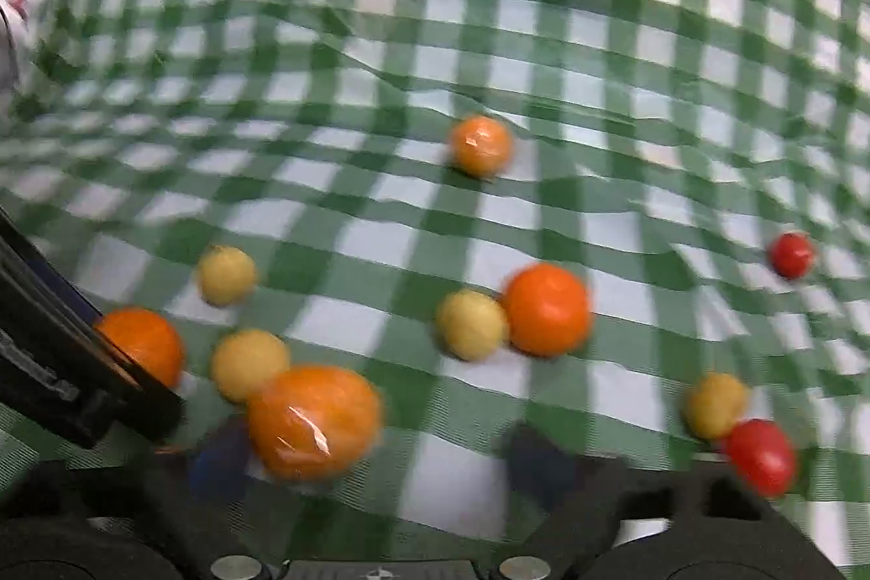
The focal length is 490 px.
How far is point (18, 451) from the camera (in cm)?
14.0
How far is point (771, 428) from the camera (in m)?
0.144
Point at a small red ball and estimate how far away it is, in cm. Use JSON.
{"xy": [790, 254], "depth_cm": 23.6}
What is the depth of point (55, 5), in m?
0.338
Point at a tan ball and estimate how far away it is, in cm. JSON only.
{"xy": [715, 405], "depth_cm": 16.0}
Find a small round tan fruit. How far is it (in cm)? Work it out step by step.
Pixel: (250, 365)
Edge pixels: (215, 386), (275, 336)
Apparent size = √((275 − 215)² + (386 − 336)²) = 78 px
Physical size ≈ 2.7 cm
Distance = focal length × physical size ÷ apparent size = 490 × 2.7 ÷ 78 = 17.0 cm
